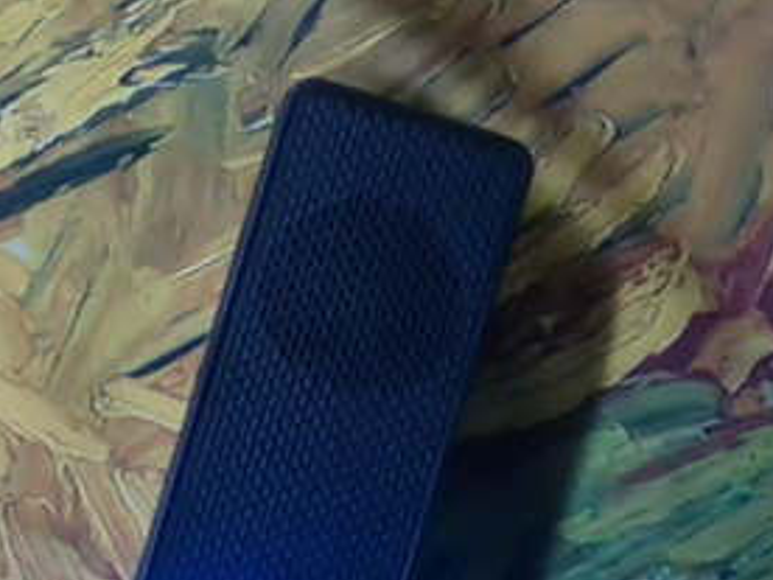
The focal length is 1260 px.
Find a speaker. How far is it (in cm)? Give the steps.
Position in the image: (396, 186)
Edge pixels: (190, 415), (434, 489)
Apparent size = sqrt((434 - 190)^2 + (489 - 415)^2) = 255 px
Physical size: about 5.6 cm
Depth = focal length * physical size / apparent size = 1260 * 5.6 / 255 = 27.7 cm
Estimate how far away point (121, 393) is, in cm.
33.0
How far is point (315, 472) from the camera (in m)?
0.275
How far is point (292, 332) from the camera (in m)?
0.276
